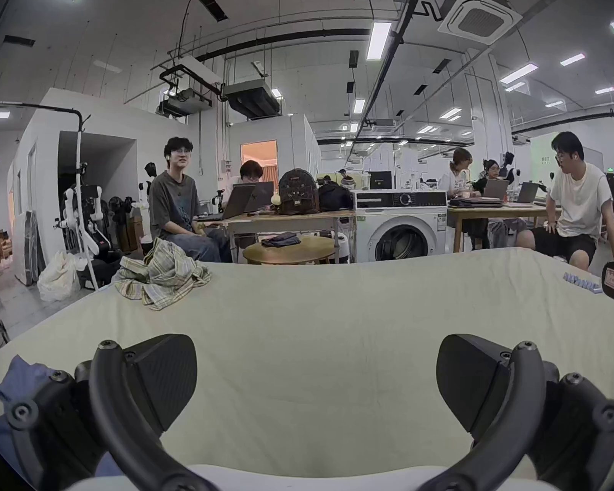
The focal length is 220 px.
Depth difference? the spot at [432, 236] vs. the spot at [209, 288].
a) 180.1 cm b) 96.3 cm c) 51.5 cm
Answer: c
Need depth of the spot at [328, 140] from the camera.
a) 695.7 cm b) 188.8 cm c) 98.3 cm d) 362.4 cm
Answer: a
is the spot at [502, 241] behind the spot at [176, 157] depth-wise
a) Yes b) No
Answer: a
What is the depth value of the spot at [277, 339]?
a) 42.4 cm b) 66.2 cm
Answer: a
What's the depth to the spot at [235, 339]?
a) 23.7 cm b) 42.1 cm
Answer: b
Give me the direct distance from the spot at [502, 241] to the spot at [176, 157].
a) 313.6 cm b) 223.5 cm
Answer: a
Distance from the spot at [209, 288] to the spot at [432, 236]?
a) 122.0 cm b) 67.3 cm
Answer: a
